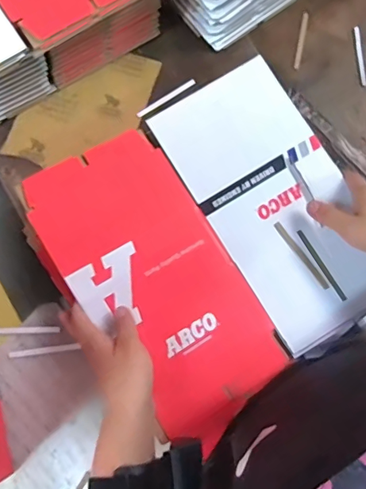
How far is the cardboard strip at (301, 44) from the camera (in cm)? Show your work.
Edges: (306, 11), (296, 70)
True size ≈ 8.8 cm
Size in pixels = sqrt((306 - 296)^2 + (70 - 11)^2) = 60 px
Focal length ≈ 450 px
Depth = focal length * true size / size in pixels = 450 * 8.8 / 60 = 66.0 cm
